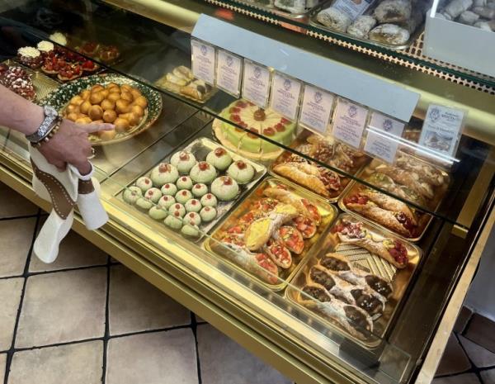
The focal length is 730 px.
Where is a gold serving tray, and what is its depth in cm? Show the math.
Location: (366, 266)
Edge pixels: (305, 263), (407, 286)
Apparent size = √((407 - 305)² + (286 - 263)²) = 105 px
Actual size ≈ 22.4 cm
Distance from the camera = focal length × actual size / apparent size = 730 × 22.4 / 105 = 155.7 cm
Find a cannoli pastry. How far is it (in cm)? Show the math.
Location: (337, 310)
Edge pixels: (302, 289), (372, 331)
Apparent size = √((372 - 302)² + (331 - 289)²) = 82 px
Actual size ≈ 16.2 cm
Distance from the camera = focal length × actual size / apparent size = 730 × 16.2 / 82 = 144.2 cm
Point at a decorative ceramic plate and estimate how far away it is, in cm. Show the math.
Location: (104, 80)
Edge pixels: (52, 92), (161, 112)
Apparent size = √((161 - 52)² + (112 - 92)²) = 111 px
Actual size ≈ 30.9 cm
Distance from the camera = focal length × actual size / apparent size = 730 × 30.9 / 111 = 203.2 cm
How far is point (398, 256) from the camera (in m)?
1.560
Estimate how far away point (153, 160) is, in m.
1.867
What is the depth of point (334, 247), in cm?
163.0
